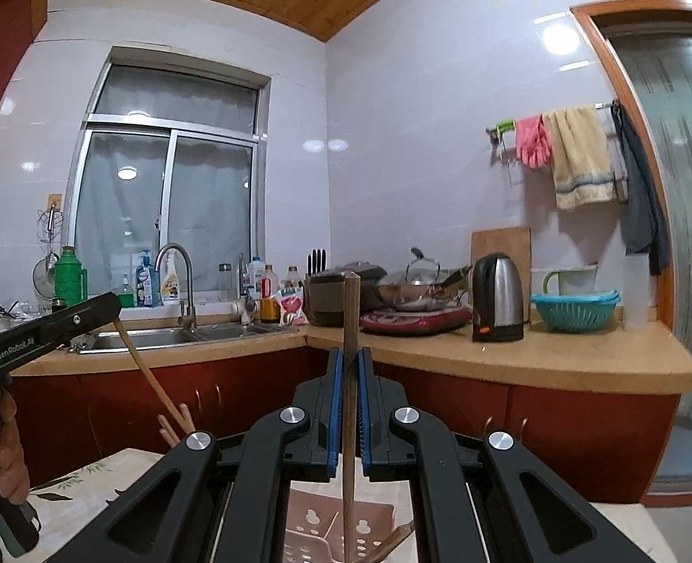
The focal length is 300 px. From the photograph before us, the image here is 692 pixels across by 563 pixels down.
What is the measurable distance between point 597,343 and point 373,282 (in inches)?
32.80

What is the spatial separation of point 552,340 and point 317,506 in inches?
26.79

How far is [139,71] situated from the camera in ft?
3.993

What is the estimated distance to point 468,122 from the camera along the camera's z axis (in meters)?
1.111

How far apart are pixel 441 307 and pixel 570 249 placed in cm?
52.5

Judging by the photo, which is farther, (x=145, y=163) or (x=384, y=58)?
(x=384, y=58)

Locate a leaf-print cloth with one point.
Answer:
[76,480]

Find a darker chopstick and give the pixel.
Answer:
(348, 431)

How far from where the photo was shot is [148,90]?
1.282 metres

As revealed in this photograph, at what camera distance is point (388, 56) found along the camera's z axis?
55.94 inches

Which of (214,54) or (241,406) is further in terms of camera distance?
(214,54)

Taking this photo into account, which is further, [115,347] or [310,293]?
[310,293]

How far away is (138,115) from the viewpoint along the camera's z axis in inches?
50.25

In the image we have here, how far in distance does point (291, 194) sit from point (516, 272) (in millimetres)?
1346

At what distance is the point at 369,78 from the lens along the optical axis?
1.548m

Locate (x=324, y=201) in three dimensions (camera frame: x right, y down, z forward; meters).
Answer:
(-0.136, -0.505, 1.848)

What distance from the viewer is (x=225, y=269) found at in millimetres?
1456

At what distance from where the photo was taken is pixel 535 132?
0.794 m

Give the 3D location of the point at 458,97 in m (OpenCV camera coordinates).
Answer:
(0.514, -0.847, 1.125)
